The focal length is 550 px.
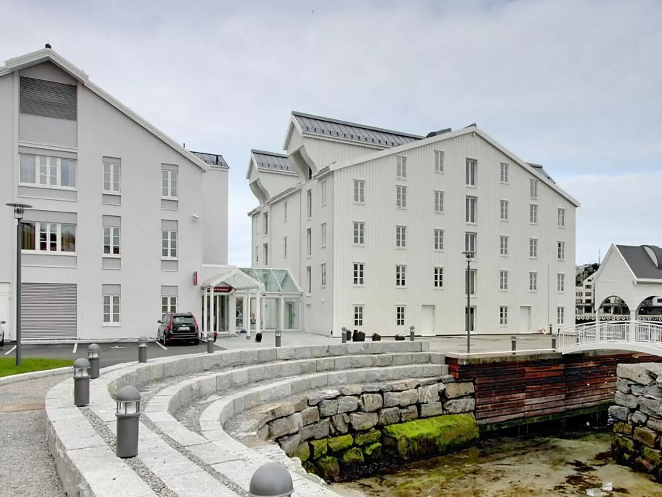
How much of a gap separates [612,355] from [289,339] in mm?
15774

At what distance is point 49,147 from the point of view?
91.8 feet

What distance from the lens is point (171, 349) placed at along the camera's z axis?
23.6 m

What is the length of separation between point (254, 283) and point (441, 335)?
11265 mm

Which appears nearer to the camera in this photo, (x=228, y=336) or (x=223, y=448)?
(x=223, y=448)

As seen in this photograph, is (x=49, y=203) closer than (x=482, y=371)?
No

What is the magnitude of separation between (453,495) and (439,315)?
67.2 feet

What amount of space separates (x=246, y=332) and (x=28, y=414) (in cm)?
2346

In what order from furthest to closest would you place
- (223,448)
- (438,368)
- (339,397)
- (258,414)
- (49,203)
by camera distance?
(49,203) → (438,368) → (339,397) → (258,414) → (223,448)

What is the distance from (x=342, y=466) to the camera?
46.9ft

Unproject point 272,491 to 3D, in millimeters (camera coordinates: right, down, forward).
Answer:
(-298, 1262, 2855)

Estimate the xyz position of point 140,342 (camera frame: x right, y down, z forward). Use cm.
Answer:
(-526, 265, 1588)

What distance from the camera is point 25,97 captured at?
27967 mm

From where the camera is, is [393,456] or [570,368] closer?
[393,456]

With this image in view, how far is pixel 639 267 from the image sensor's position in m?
29.2

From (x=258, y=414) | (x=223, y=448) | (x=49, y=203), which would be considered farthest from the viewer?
(x=49, y=203)

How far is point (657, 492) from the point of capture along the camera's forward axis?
12163 mm

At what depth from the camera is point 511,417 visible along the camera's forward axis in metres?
19.2

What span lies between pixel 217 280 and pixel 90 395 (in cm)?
2132

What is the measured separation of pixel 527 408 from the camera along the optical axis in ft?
64.4

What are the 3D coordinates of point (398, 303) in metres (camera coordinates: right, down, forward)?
(3.94, 3.18, 31.40)

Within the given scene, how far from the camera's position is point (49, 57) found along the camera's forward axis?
27752 millimetres

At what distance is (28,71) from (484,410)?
25839 mm
